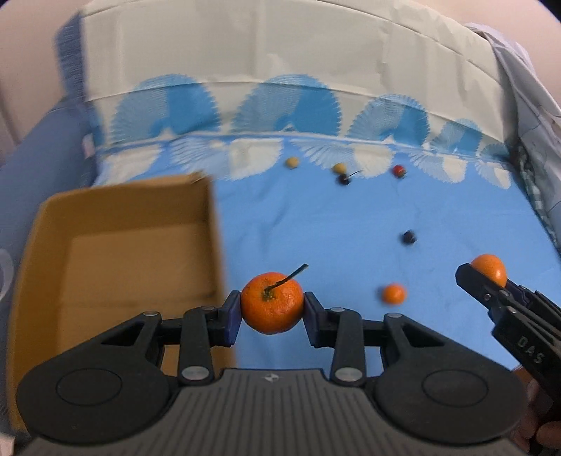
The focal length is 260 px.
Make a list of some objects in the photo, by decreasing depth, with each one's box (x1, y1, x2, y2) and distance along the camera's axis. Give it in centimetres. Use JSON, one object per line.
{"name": "red fruit", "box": [392, 165, 406, 179], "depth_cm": 56.8}
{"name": "yellow fruit", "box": [285, 157, 299, 169], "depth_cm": 55.2}
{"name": "yellow fruit", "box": [332, 163, 347, 175], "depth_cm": 54.8}
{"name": "dark round fruit", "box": [337, 174, 351, 185], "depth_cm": 53.8}
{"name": "dark round fruit", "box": [402, 230, 417, 244], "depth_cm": 46.0}
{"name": "cardboard box", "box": [7, 175, 226, 430], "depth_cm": 35.4}

